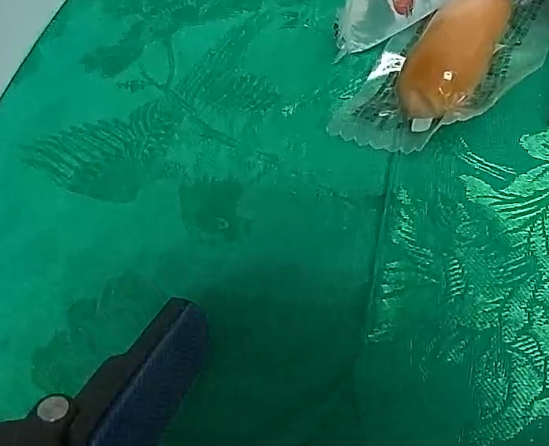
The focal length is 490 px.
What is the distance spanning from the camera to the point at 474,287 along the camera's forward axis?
0.368 feet

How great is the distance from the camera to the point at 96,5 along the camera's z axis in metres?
0.218

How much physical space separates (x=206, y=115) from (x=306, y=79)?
3.6 centimetres

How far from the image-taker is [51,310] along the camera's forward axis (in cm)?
14.1

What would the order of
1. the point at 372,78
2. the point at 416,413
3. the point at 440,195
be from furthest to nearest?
1. the point at 372,78
2. the point at 440,195
3. the point at 416,413

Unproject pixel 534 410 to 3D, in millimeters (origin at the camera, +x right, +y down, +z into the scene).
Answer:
(56, 45, 95)

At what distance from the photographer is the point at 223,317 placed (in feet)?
0.414

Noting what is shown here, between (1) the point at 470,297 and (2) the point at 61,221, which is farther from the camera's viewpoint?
(2) the point at 61,221

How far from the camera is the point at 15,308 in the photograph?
0.476 ft

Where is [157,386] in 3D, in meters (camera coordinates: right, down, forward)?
(-0.026, 0.034, 0.096)

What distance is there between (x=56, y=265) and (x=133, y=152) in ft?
0.152

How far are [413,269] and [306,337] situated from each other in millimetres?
32

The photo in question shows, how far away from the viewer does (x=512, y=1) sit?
13.6cm

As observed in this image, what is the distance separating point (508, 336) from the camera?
10.4 cm

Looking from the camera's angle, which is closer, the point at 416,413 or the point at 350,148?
the point at 416,413

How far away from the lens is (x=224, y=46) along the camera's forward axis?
0.579 ft

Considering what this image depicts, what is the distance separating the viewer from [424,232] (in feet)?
0.401

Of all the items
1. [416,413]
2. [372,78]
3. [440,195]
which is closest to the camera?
[416,413]

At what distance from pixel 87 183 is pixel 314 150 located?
80mm

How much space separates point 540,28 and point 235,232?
11.6 centimetres

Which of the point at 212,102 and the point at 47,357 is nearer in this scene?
the point at 47,357

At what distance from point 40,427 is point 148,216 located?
0.275ft

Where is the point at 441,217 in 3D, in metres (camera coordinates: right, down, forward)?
(0.044, -0.001, 0.123)
